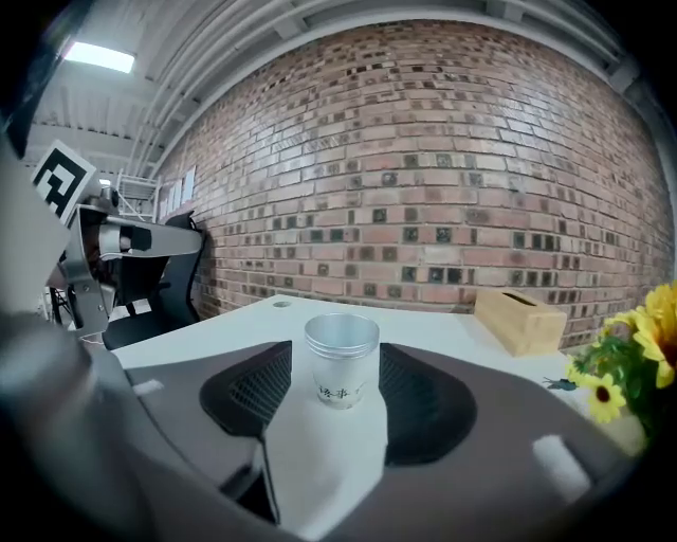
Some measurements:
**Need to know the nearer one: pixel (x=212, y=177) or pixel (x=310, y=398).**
pixel (x=310, y=398)

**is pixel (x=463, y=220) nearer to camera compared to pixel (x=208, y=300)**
Yes.

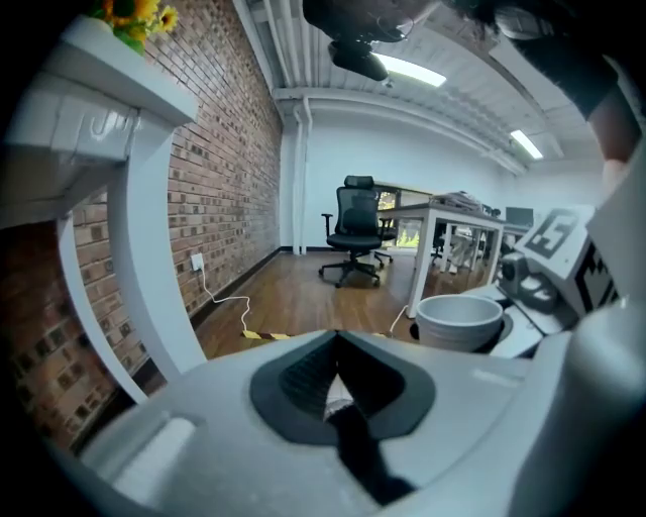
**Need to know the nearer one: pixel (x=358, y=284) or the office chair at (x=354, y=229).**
pixel (x=358, y=284)

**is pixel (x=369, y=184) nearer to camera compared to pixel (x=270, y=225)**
Yes.

